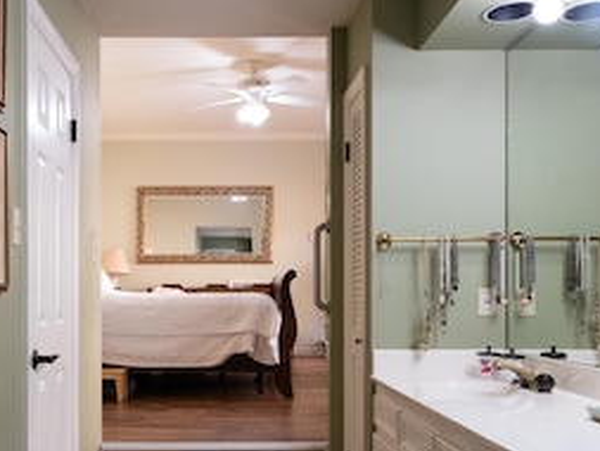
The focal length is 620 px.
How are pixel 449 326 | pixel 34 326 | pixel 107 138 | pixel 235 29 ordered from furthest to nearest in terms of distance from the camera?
1. pixel 107 138
2. pixel 235 29
3. pixel 449 326
4. pixel 34 326

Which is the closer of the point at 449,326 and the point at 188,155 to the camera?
the point at 449,326

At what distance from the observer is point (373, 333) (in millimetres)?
2507

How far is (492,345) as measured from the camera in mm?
2502

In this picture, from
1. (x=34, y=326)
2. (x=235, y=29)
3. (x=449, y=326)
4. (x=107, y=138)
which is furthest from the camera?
(x=107, y=138)

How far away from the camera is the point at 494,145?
2614mm

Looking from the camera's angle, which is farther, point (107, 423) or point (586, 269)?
point (107, 423)

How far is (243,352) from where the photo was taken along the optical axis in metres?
4.63

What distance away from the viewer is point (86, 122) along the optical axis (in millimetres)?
2846

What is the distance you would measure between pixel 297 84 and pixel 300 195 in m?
2.12

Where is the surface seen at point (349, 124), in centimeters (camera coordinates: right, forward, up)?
(20, 301, 45)

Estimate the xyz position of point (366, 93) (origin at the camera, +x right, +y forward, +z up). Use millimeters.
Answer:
(248, 2702, 525)

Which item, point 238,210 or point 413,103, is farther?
point 238,210

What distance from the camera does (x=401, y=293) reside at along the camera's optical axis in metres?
2.53

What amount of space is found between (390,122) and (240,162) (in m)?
4.80

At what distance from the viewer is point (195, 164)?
7203mm

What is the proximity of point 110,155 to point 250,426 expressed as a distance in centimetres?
440

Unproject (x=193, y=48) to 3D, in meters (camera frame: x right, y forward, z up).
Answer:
(-0.79, 4.53, 1.23)

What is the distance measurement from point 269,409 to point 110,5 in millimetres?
2662

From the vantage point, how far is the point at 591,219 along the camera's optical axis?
2248mm

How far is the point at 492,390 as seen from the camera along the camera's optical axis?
2.29m

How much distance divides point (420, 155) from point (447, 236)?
332 millimetres

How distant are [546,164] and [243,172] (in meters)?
5.07
